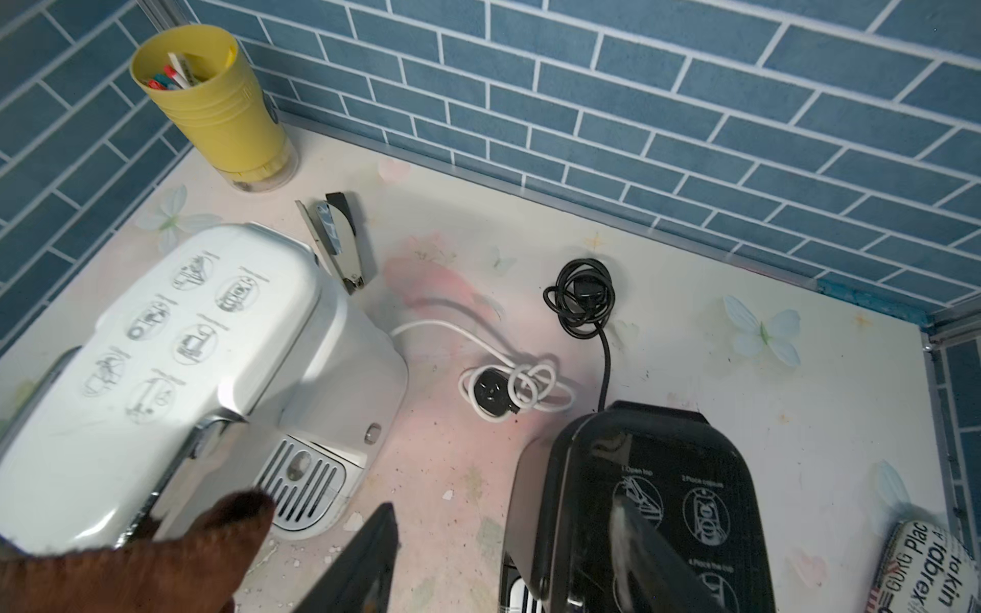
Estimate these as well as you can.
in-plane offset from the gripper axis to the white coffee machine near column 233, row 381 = 14.6 cm left, then 2.6 cm down
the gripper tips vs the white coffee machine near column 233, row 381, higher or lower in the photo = lower
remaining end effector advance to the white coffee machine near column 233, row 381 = 9.2 cm
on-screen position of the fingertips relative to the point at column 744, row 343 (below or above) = below
